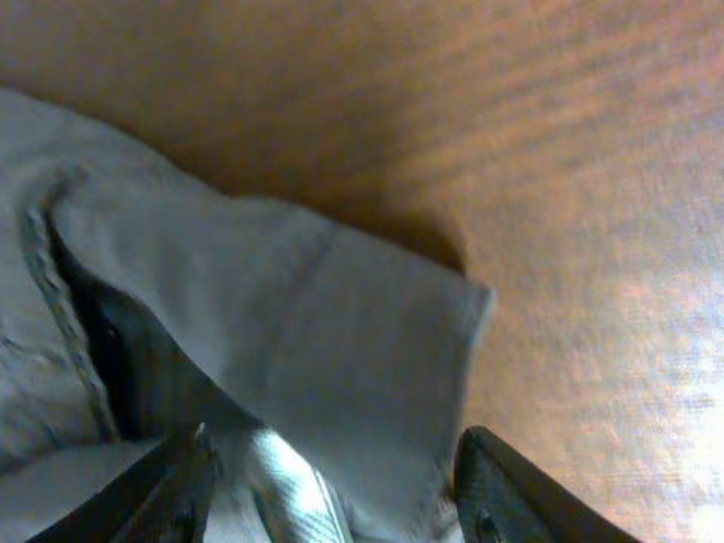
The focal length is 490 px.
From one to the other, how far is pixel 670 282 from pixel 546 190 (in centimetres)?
3.3

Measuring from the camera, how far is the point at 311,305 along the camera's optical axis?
0.114 meters

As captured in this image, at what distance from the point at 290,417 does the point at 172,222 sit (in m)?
0.056

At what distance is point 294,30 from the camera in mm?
119

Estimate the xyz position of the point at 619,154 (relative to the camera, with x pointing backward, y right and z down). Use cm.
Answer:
(-10.5, 5.3, -2.4)

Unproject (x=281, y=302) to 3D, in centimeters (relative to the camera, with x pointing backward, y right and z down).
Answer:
(-11.4, -1.9, 0.7)

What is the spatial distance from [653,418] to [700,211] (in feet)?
0.161

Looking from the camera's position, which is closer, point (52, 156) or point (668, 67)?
point (668, 67)

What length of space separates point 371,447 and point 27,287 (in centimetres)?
10.5

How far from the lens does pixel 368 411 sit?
0.111m

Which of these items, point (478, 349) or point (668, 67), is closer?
point (668, 67)

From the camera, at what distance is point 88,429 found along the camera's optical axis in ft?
0.463

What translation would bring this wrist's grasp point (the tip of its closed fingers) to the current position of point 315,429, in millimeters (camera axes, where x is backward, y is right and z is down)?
(-16, -5, 1)

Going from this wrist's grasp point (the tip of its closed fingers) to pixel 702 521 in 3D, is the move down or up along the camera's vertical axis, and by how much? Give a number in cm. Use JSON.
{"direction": "down", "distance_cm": 2.5}

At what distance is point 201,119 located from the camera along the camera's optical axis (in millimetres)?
134

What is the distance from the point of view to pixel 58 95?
0.487 feet

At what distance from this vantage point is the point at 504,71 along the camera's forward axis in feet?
0.351

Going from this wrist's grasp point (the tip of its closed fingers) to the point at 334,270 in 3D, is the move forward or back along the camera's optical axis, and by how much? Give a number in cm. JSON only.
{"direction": "forward", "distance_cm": 2.2}

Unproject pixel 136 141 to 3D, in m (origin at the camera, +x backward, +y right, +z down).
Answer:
(-0.139, -0.066, -0.038)

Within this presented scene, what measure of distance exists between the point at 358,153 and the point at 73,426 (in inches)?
4.59

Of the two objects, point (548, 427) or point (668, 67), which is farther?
point (548, 427)

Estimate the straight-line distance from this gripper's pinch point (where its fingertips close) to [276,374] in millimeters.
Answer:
24

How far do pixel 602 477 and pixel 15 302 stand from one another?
0.166 m

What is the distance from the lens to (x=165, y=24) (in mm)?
130

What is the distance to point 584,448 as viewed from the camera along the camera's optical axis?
0.126 m
